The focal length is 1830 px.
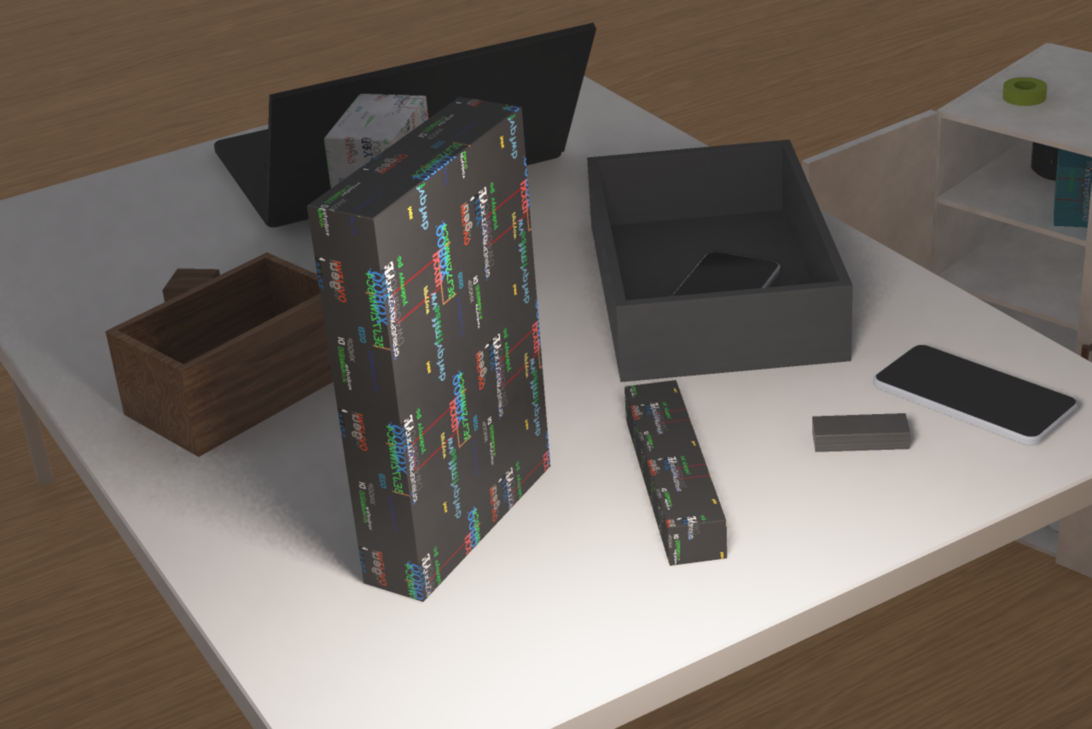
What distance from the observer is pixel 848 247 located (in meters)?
1.76

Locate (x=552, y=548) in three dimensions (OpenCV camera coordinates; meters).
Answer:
(0.005, 0.139, 1.380)

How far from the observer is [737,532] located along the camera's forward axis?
138.2 centimetres

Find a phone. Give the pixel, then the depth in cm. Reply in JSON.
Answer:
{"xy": [977, 394], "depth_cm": 150.6}

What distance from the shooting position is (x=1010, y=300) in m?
2.70

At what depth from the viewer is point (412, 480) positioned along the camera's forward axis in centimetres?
128.4

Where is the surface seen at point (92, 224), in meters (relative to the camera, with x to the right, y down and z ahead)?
(-0.474, -0.146, 1.912)

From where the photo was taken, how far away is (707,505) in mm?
1352

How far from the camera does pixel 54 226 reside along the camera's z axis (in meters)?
1.92

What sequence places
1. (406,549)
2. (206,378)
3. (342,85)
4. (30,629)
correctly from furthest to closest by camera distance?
1. (30,629)
2. (342,85)
3. (206,378)
4. (406,549)

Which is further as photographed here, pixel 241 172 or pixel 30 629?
pixel 30 629

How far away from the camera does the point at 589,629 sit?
129.6cm

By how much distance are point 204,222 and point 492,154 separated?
688mm

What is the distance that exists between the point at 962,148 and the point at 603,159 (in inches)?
42.87

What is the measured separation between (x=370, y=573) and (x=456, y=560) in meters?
0.07

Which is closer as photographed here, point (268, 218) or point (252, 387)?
point (252, 387)

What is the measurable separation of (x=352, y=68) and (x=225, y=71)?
1.126ft

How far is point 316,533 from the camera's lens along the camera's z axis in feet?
4.65
